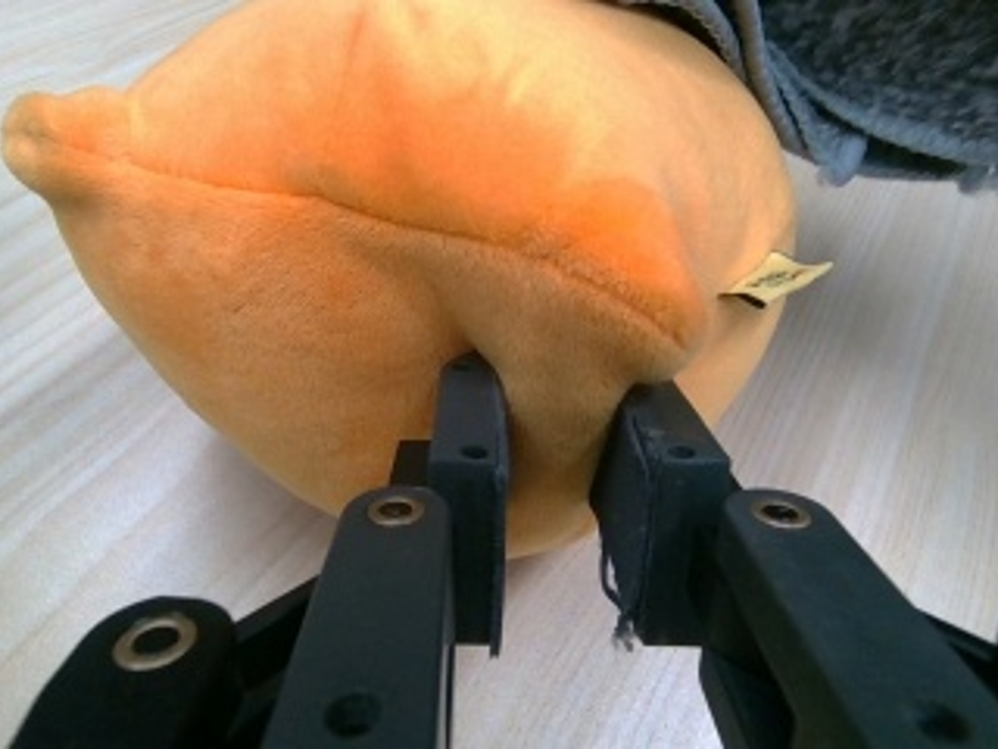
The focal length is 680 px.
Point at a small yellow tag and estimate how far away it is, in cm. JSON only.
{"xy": [781, 276], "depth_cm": 11.1}
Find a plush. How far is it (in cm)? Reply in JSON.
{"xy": [391, 185], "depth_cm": 9.3}
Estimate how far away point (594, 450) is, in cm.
9.6
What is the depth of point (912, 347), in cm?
22.0
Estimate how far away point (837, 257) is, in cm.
24.4
